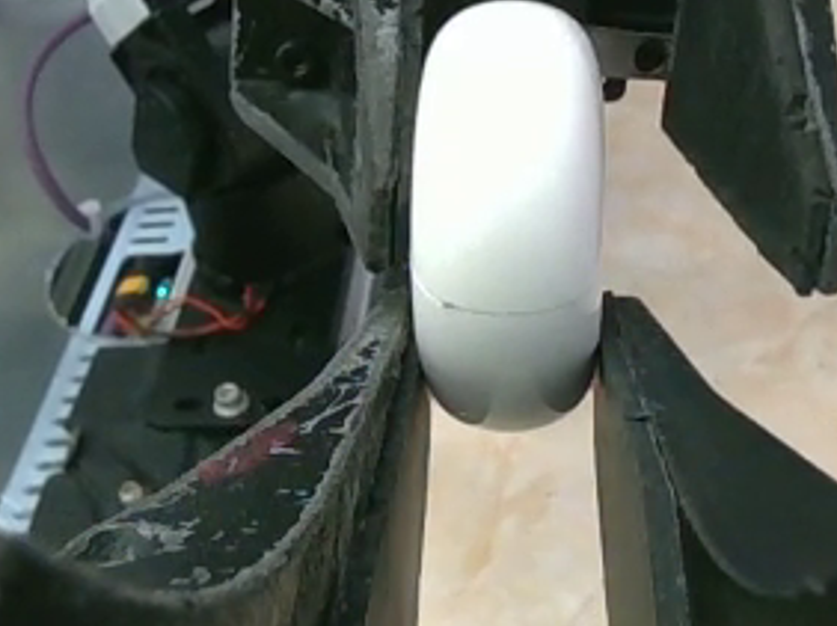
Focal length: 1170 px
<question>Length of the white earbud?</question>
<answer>4.6 centimetres.</answer>
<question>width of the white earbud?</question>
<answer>1.9 centimetres.</answer>
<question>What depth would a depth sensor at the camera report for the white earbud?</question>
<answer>11.5 centimetres.</answer>
